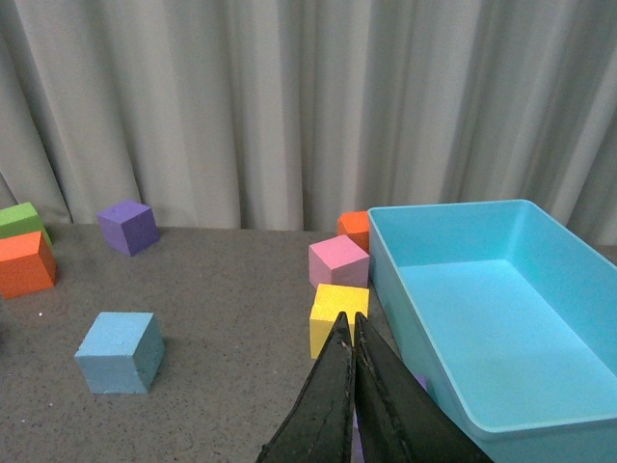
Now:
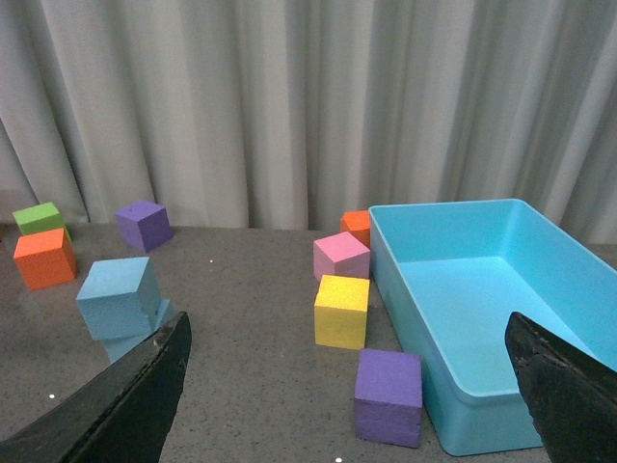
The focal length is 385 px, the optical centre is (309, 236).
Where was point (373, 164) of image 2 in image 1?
[372, 161]
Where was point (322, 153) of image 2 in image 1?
[318, 150]
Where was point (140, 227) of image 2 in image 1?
[124, 229]
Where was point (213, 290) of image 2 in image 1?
[202, 298]
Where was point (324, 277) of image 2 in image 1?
[320, 286]
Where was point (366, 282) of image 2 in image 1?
[366, 291]
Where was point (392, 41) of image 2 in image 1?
[393, 31]
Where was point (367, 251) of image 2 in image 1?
[366, 256]
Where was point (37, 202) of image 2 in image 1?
[14, 201]
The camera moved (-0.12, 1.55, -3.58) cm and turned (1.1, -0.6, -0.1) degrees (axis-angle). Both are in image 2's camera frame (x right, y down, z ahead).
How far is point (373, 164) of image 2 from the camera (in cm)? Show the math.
In image 1: (372, 161)
Lens distortion: small
With the camera's turn undone = (372, 161) rotated by (-1.1, 0.6, 0.1) degrees = (376, 169)
Disparity in y = 169 − 164 = 5 px, too small to triangulate
Depth ≈ 69.2 cm
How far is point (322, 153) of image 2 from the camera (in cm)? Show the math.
In image 1: (318, 150)
Lens distortion: small
With the camera's turn undone = (318, 150) rotated by (-1.1, 0.6, 0.1) degrees = (322, 158)
Disparity in y = 158 − 153 = 5 px, too small to triangulate
Depth ≈ 69.9 cm
